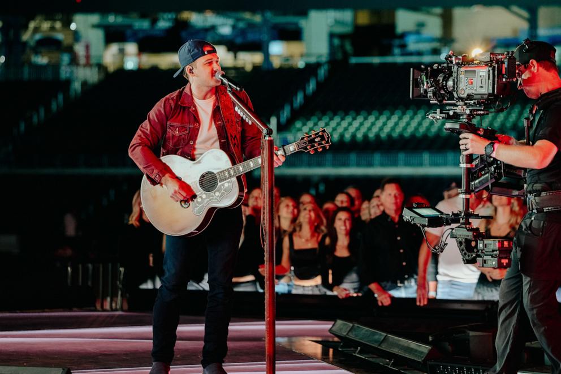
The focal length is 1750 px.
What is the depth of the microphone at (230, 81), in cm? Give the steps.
Edges: (215, 71), (240, 91)
True size parallel to the image plane ≈ 13.8 cm
Size in pixels = sqrt((240 - 215)^2 + (91 - 71)^2) = 32 px
Depth = focal length * true size / size in pixels = 1750 * 13.8 / 32 = 754.7 cm
